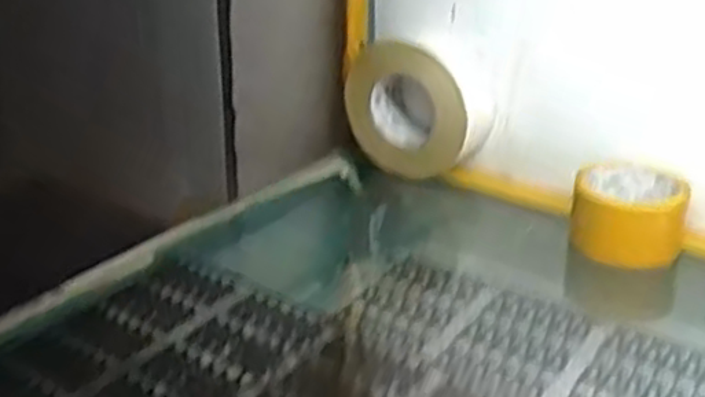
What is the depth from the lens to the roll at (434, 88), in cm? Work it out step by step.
Edge pixels: (345, 109), (494, 109)
Actual size parallel to the image plane ≈ 14.7 cm
Size in the image = 494 − 345 = 149 px
Focal length ≈ 880 px
Distance from the camera = focal length × actual size ÷ size in the image = 880 × 14.7 ÷ 149 = 86.8 cm
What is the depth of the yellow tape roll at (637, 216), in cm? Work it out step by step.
Edge pixels: (570, 216), (686, 216)
Actual size parallel to the image plane ≈ 9.9 cm
Size in the image = 686 − 570 = 116 px
Distance from the camera = focal length × actual size ÷ size in the image = 880 × 9.9 ÷ 116 = 75.1 cm
